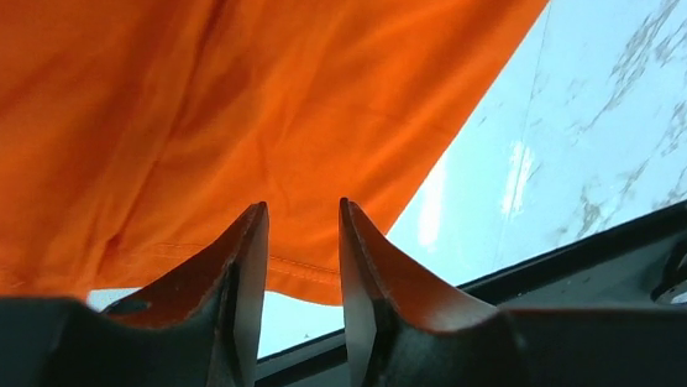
Q1. aligned with the orange shirt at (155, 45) within 3 centimeters?
A1. No.

Q2. Report the distance the orange shirt lies ahead of the fingertips along the gripper's heading.
A2. About 4.6 centimeters.

